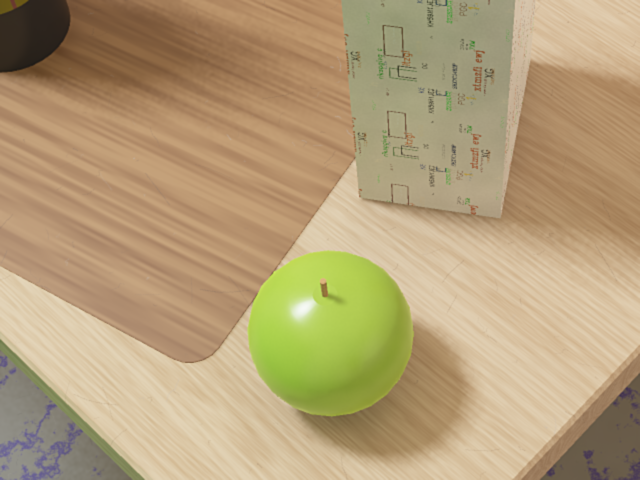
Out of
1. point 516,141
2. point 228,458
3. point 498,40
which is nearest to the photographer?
point 498,40

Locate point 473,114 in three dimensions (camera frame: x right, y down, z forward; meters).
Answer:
(0.061, -0.050, 0.536)

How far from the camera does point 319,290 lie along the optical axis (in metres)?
0.513

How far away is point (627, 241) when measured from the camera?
0.584m

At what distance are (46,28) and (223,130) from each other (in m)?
0.102

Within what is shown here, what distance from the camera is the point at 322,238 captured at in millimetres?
597

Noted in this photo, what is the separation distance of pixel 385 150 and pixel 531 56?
114mm

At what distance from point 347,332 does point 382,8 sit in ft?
0.395

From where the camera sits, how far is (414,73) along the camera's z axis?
0.522 metres

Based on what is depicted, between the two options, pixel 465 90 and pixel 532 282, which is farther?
pixel 532 282

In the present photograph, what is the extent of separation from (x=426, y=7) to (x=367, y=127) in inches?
3.21

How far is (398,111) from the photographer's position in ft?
1.789

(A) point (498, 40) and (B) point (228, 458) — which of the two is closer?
(A) point (498, 40)

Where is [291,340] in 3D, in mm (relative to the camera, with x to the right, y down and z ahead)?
(-11, 38, 509)

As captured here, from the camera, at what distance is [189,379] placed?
22.23 inches

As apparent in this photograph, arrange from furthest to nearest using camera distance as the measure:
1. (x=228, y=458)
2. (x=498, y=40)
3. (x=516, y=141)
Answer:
1. (x=516, y=141)
2. (x=228, y=458)
3. (x=498, y=40)

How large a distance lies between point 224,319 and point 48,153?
12.6 centimetres

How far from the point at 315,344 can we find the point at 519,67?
0.492ft

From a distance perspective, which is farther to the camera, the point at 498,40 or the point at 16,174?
the point at 16,174

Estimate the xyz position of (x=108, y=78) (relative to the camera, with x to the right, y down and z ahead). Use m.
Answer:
(-0.102, -0.078, 0.654)

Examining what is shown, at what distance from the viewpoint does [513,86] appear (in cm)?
54.1

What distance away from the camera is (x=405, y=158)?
0.572 m

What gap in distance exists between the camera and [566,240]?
0.587 m
